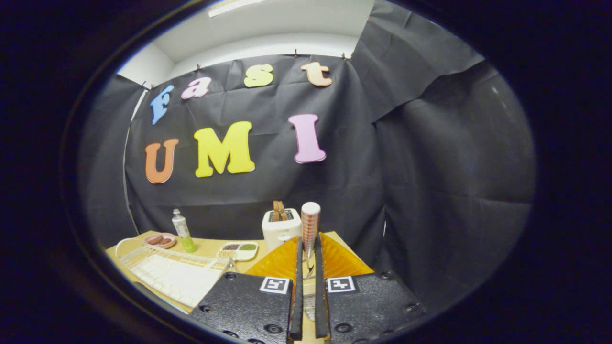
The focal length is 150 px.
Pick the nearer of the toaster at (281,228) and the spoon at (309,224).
spoon
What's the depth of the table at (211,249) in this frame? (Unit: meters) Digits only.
0.493
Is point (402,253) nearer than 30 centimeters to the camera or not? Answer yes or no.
No.
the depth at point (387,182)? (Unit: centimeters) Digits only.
80.8
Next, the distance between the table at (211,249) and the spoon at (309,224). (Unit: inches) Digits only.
26.1
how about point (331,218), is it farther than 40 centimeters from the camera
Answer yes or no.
Yes.
